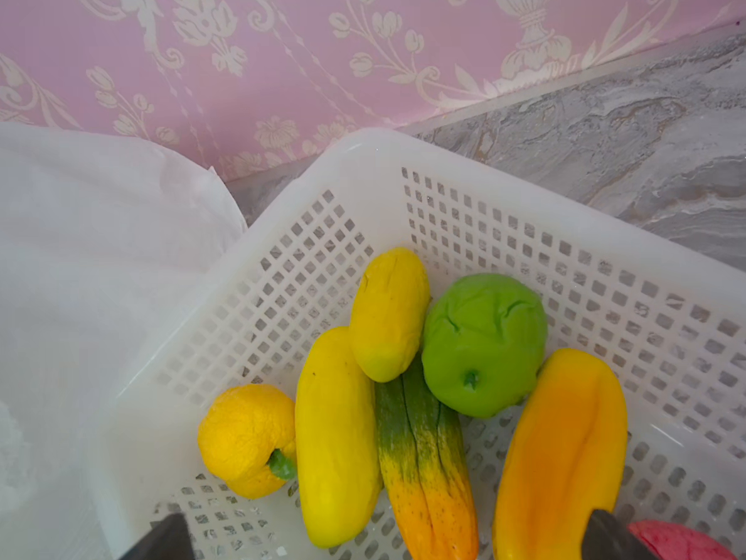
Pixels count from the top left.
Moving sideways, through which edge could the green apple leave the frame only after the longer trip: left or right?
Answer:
left
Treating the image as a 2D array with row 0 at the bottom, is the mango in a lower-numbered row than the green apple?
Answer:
yes
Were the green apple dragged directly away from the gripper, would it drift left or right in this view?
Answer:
right
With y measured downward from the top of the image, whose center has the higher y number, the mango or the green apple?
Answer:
the mango
